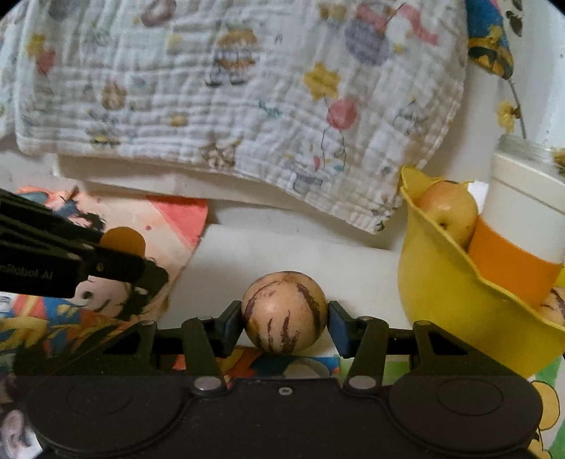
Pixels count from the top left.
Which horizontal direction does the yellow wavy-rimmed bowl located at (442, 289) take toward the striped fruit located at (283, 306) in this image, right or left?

Left.

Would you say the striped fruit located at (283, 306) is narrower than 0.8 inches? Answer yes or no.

No.

